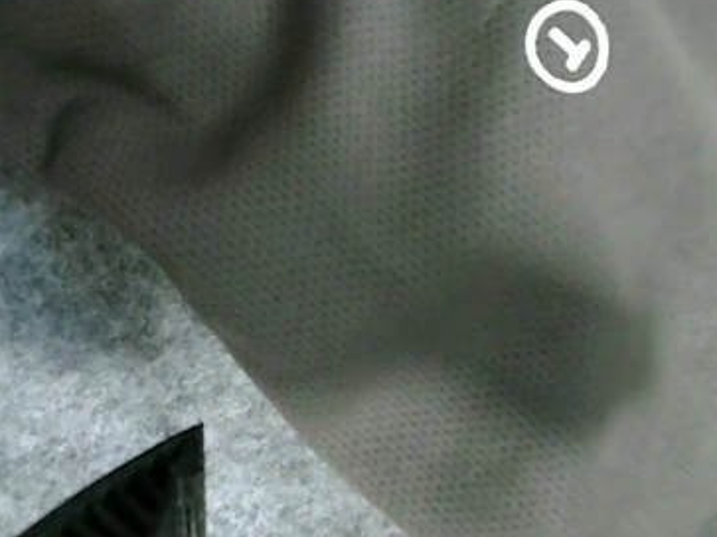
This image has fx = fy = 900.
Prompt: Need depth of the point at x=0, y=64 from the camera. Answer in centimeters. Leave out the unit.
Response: 11.9

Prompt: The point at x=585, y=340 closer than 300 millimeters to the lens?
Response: yes

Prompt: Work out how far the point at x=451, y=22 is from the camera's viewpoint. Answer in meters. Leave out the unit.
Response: 0.127

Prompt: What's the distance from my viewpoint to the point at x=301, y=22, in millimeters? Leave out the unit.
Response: 124

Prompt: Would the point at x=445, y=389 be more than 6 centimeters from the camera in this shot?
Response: yes

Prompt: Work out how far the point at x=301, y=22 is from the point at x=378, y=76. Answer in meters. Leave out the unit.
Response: 0.013

